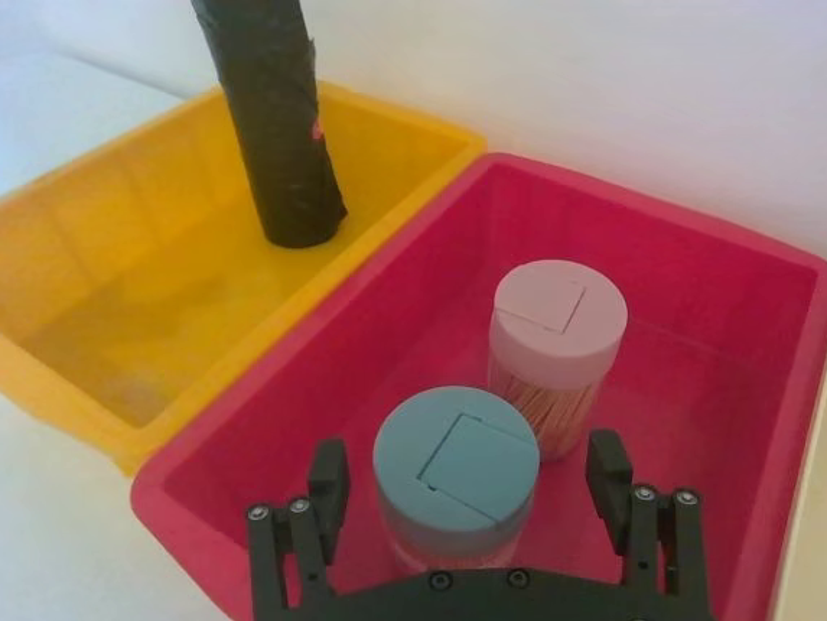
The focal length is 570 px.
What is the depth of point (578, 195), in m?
0.281
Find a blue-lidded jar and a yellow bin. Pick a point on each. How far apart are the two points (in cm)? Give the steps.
Blue-lidded jar: at (456, 451), depth ≈ 16.7 cm
Yellow bin: at (134, 285), depth ≈ 33.1 cm
Offset across the image ≈ 19.7 cm
Depth offset = 33.1 − 16.7 = 16.4 cm
Straight-line distance = √(offset across the image² + depth offset²) = √(19.7² + 16.4²) = 25.6 cm
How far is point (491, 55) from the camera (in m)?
0.319
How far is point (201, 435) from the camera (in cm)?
18.8
